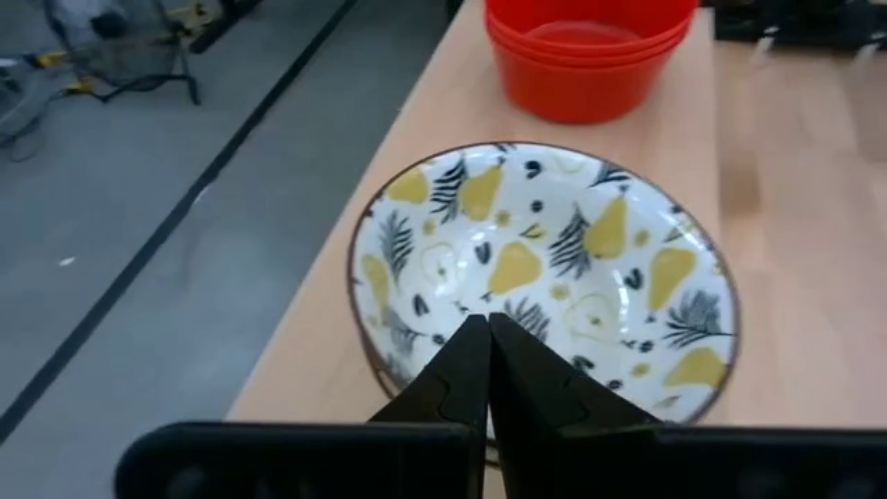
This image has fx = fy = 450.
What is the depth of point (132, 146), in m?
2.020
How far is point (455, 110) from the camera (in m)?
0.301
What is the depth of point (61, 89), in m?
2.384
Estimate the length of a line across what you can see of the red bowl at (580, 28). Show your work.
Actual size ≈ 10.1 cm
Opposite edges: (498, 28), (685, 28)
Size in pixels = 685 - 498 = 187 px
